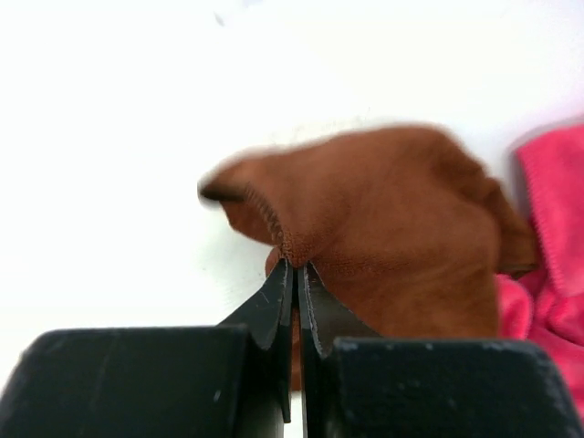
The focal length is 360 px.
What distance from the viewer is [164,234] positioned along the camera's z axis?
0.959ft

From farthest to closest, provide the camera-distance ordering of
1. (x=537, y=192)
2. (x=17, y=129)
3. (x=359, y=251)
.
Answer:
(x=17, y=129)
(x=537, y=192)
(x=359, y=251)

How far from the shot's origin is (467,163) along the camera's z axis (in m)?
0.257

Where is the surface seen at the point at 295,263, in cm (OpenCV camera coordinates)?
(-0.2, 1.5, 13.9)

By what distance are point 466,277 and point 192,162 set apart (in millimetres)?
221

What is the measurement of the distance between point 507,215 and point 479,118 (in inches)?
3.16

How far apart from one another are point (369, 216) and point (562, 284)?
0.167 m

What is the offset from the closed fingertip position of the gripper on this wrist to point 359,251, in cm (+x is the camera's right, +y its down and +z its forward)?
(3.5, -0.3, 4.9)

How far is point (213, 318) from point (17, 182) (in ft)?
0.637

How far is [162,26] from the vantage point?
10.92 inches

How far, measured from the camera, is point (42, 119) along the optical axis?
284 millimetres

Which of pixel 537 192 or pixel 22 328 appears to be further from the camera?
pixel 22 328

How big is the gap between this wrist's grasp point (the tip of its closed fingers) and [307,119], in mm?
168

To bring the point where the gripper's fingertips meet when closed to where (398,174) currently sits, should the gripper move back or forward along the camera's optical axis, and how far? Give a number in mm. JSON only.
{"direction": "forward", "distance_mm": 84}

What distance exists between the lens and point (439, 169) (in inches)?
9.97

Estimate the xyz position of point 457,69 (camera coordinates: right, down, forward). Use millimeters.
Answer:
(124, -122, 280)

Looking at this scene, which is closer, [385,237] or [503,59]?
[385,237]

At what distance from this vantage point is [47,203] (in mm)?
290

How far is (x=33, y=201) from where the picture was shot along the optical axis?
0.952 ft

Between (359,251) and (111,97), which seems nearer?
(359,251)

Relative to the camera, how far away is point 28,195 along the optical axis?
290mm

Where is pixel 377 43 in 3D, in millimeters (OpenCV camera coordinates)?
(61, -141, 278)

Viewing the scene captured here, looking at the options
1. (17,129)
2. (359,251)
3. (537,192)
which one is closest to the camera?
(359,251)

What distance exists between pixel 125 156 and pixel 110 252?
79 mm

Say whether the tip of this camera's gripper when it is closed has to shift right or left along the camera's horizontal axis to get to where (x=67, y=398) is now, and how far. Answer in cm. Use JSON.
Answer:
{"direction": "left", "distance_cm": 1.8}

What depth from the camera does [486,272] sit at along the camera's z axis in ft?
0.815

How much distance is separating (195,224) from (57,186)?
116 mm
